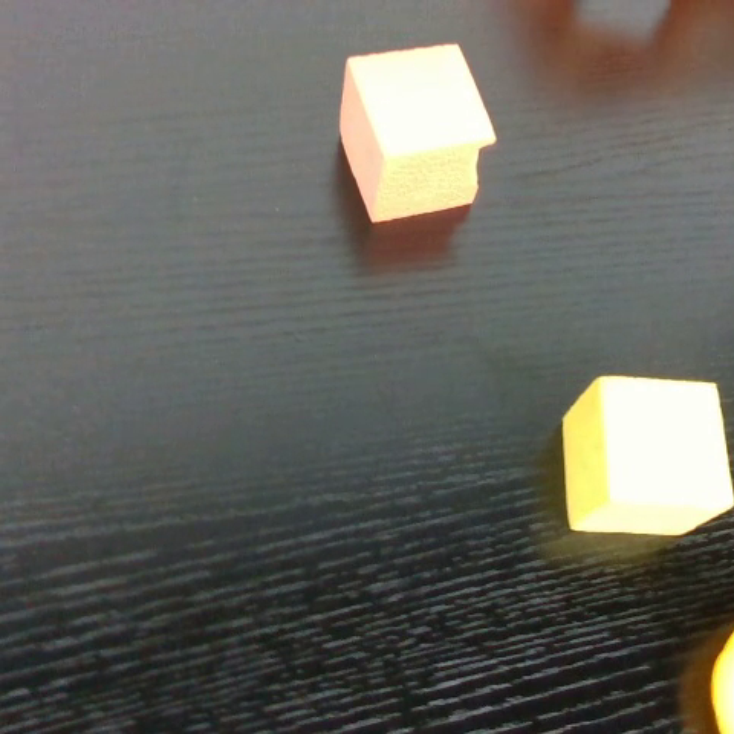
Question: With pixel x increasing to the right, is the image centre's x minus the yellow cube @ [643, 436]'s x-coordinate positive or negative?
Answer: negative

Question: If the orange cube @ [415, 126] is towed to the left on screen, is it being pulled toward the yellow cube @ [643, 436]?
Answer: no

